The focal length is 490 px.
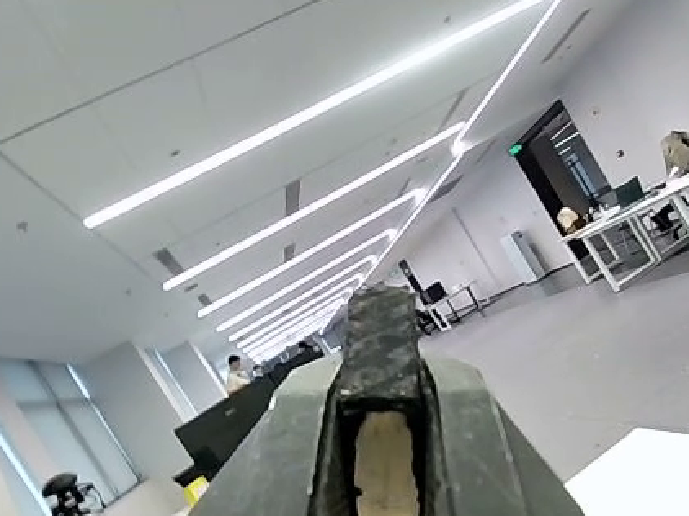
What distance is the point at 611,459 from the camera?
0.648 m

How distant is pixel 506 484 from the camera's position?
58mm

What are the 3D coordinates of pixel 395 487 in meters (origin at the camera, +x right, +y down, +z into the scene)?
(0.008, 0.039, 0.078)

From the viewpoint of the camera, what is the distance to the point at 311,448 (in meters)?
0.065

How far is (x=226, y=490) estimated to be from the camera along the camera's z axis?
0.061 m

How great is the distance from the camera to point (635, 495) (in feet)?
1.778

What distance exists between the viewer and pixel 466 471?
0.060 meters

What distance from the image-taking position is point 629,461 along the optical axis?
0.617 metres

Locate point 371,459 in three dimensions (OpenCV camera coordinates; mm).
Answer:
(4, 33, 77)

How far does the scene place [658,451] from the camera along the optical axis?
1.959 ft

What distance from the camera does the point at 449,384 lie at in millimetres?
77
